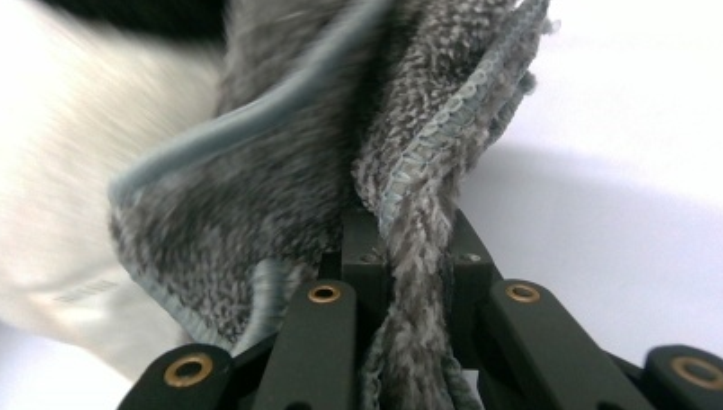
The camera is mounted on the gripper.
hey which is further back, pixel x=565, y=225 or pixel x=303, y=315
pixel x=565, y=225
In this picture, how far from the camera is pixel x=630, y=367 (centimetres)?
~6.0cm
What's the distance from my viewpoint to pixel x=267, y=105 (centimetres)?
~8.7cm
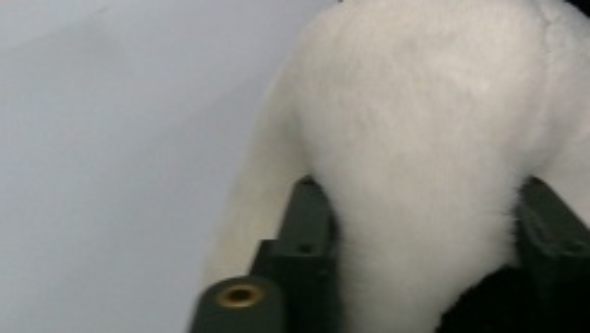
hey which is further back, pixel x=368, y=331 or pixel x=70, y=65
pixel x=70, y=65
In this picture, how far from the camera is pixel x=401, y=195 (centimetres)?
~9.2cm
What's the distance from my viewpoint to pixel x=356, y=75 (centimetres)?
~12.0cm
